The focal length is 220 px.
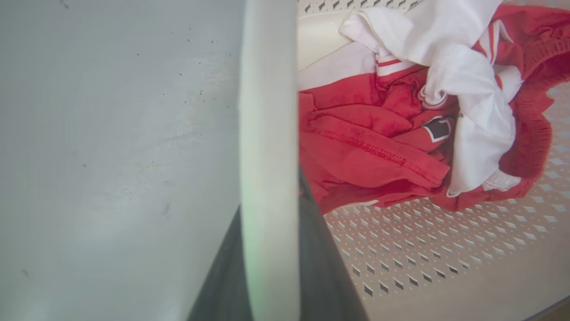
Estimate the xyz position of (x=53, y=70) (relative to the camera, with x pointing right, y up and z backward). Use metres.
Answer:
(-0.213, 0.079, -0.190)

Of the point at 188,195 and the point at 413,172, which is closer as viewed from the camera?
the point at 413,172

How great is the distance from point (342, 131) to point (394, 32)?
103 mm

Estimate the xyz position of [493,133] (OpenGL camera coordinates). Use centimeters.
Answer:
(18.9, 1.9, -18.7)

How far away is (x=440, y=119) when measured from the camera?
193 mm

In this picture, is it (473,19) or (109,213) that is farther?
(109,213)

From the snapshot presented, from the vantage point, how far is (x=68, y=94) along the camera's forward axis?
199 millimetres

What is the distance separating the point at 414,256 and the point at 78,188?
1.077 ft

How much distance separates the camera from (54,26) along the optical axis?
0.18m

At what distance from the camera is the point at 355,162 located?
7.83 inches

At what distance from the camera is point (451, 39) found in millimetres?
179

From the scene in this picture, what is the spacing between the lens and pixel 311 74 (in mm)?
215

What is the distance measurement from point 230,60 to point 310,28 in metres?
0.08

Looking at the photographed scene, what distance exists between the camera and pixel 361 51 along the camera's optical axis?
0.21 metres

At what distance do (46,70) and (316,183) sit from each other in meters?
0.28

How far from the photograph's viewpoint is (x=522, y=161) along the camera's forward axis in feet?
0.62

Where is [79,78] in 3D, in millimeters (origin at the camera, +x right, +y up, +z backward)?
(-194, 72, -198)

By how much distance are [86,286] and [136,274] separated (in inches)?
2.09

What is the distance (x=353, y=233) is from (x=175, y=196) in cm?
18.5

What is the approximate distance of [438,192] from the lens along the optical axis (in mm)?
199
